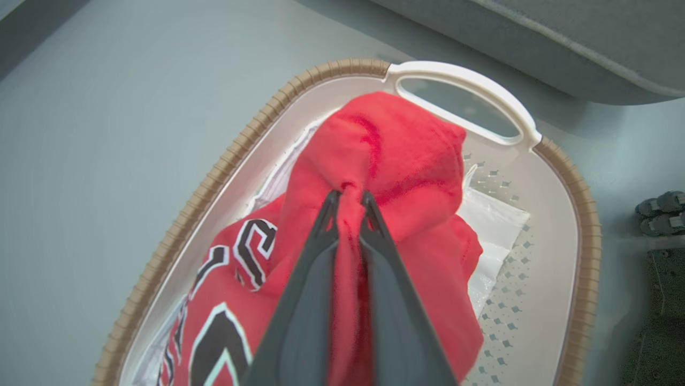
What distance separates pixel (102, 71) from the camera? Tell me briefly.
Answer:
The z-distance from the camera to pixel (102, 71) is 32.3 cm.
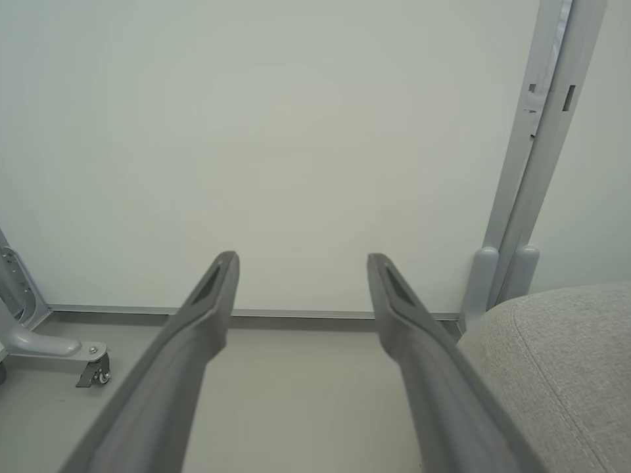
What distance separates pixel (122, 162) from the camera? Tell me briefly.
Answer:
The z-distance from the camera to pixel (122, 162) is 49.8 cm.
